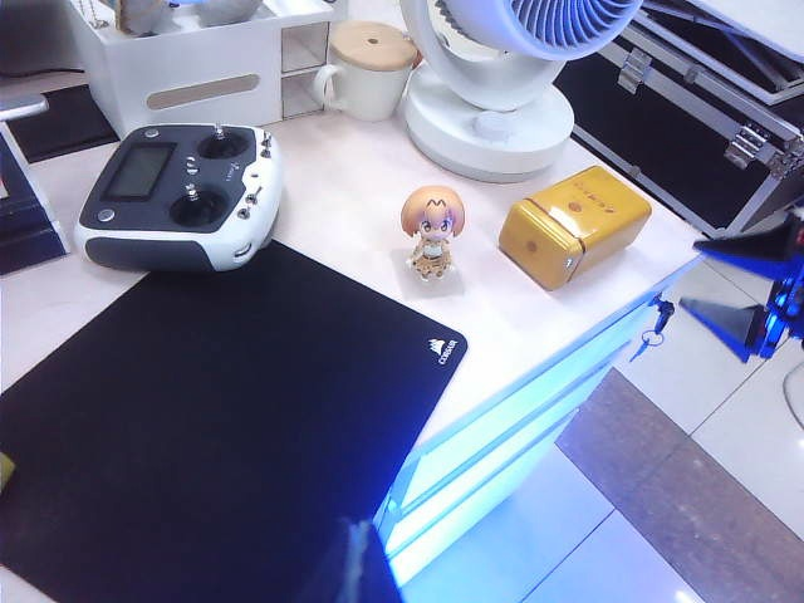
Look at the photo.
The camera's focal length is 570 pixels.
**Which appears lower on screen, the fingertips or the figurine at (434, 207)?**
In the image, the fingertips appear lower than the figurine at (434, 207).

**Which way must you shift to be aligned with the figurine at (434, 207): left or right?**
Right.

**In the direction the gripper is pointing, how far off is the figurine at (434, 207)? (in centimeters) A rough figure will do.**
Around 39 cm to go.

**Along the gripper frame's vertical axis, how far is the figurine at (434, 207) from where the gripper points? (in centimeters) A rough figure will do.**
You'd move 8 cm down.

